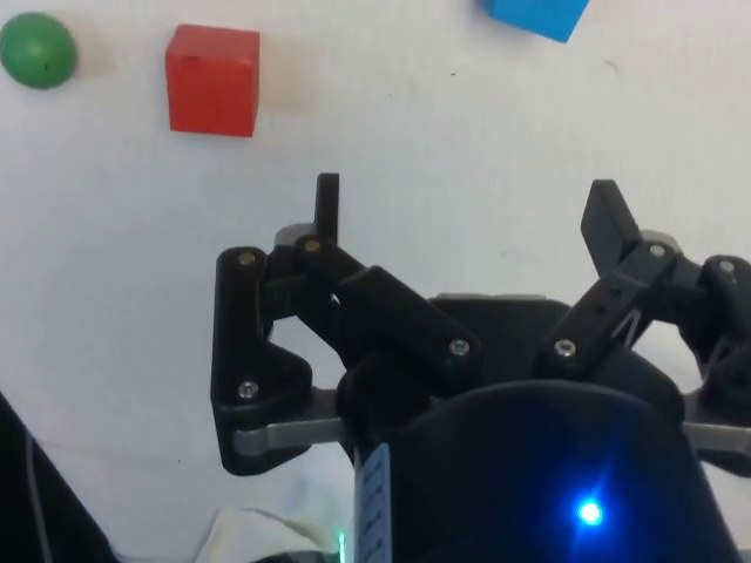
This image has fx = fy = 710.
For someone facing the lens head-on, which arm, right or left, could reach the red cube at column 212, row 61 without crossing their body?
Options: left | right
right
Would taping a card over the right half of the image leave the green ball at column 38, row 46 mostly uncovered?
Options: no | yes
yes
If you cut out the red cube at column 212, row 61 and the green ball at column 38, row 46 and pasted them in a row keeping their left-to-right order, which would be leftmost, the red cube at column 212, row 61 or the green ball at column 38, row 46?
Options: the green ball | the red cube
the green ball
